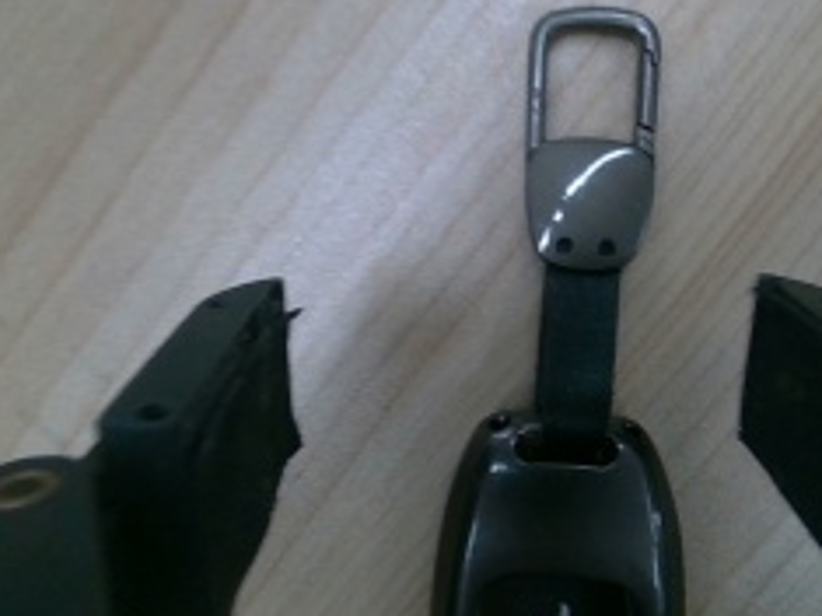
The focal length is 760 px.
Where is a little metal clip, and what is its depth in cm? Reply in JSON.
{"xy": [592, 131], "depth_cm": 12.9}
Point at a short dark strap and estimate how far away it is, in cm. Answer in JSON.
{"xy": [575, 348], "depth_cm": 12.4}
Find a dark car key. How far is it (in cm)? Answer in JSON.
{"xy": [557, 565], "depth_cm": 12.0}
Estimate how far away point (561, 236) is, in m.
0.122
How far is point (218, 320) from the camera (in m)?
0.085
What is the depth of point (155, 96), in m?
0.135
